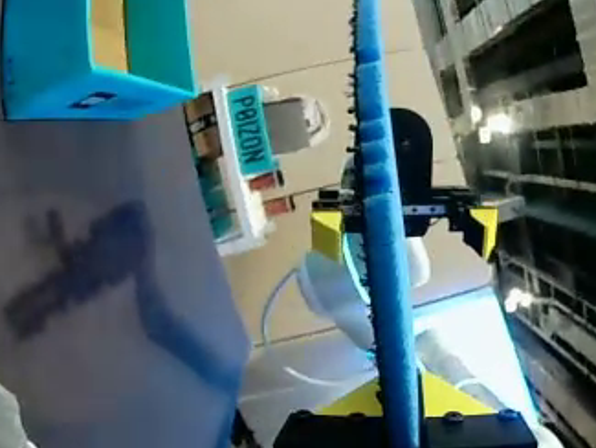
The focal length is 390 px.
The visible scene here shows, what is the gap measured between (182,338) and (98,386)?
0.949 feet

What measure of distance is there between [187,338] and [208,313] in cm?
14.1

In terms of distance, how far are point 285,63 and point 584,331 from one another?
543.7 centimetres

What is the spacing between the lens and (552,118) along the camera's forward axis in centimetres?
441.3

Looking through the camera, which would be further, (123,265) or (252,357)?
(252,357)

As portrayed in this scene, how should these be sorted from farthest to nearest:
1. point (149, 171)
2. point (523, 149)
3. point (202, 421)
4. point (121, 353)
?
point (523, 149)
point (149, 171)
point (202, 421)
point (121, 353)

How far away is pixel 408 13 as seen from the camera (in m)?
2.26

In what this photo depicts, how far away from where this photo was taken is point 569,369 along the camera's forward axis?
493.6cm

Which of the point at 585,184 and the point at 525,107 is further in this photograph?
the point at 525,107

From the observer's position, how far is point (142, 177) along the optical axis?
0.70 metres

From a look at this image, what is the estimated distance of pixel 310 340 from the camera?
2267mm

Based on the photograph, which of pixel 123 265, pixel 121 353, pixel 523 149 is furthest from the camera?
pixel 523 149

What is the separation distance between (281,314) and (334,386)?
0.56 metres

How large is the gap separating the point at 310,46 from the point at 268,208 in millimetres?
1091

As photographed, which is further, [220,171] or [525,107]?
[525,107]

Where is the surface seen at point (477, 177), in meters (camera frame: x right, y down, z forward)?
(3.460, -0.934, 6.930)

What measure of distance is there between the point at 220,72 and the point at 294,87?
519 mm

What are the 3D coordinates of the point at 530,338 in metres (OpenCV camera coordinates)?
(4.148, 2.162, 5.939)

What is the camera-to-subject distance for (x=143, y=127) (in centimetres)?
73.5

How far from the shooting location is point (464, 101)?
6698mm

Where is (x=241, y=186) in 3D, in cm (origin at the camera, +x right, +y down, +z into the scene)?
(-26.4, -16.8, 176.4)

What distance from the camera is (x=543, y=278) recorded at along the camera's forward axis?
17.936ft

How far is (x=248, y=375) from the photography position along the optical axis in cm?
231.7
